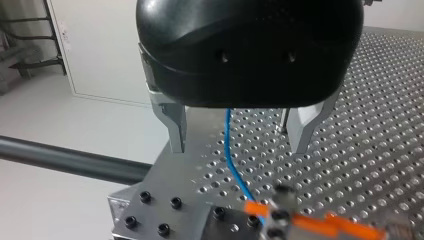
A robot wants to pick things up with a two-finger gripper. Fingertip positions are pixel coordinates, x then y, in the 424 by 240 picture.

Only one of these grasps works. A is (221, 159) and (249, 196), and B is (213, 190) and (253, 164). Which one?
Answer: B

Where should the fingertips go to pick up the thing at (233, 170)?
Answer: [[219, 175], [246, 172]]

